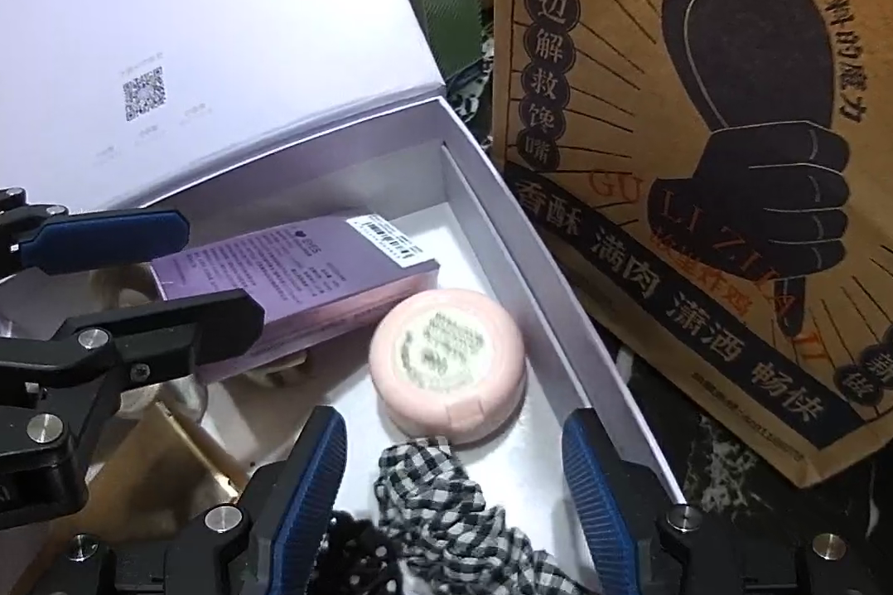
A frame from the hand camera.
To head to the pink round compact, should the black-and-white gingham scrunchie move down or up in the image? Up.
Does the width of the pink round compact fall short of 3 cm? No.
